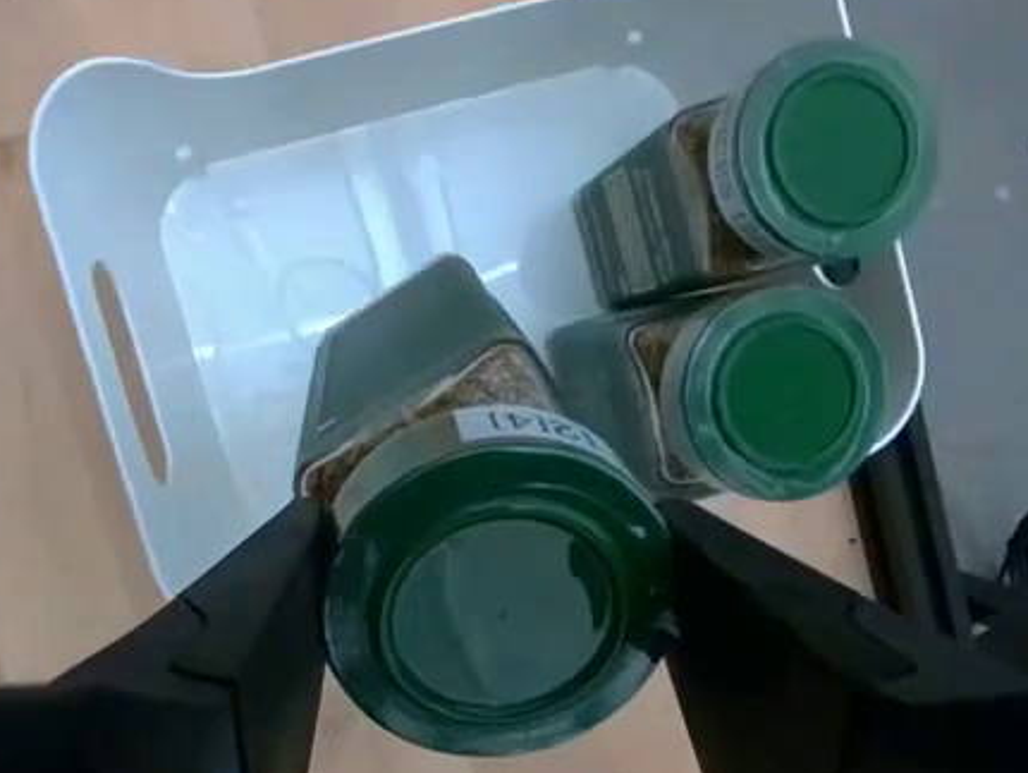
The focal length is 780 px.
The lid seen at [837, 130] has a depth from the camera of six inches.
